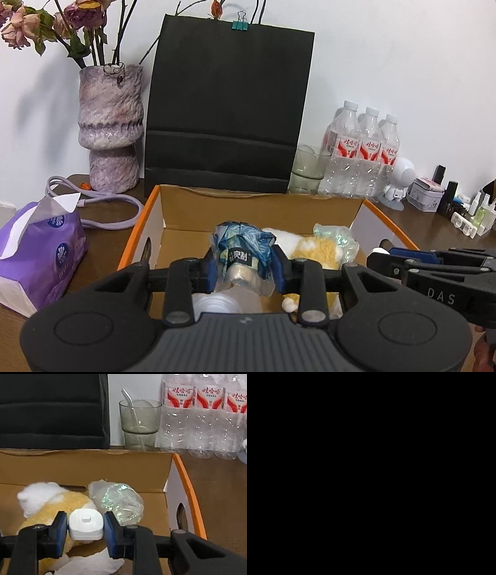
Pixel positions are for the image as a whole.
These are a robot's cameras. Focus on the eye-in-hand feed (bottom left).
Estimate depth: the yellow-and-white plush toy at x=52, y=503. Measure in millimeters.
about 228 mm
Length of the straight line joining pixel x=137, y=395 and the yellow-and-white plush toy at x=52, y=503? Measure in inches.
about 13 in
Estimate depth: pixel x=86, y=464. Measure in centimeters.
about 32 cm
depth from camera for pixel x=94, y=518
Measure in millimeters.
about 123 mm
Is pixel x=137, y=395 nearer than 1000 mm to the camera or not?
yes
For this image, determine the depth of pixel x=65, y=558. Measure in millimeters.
about 202 mm
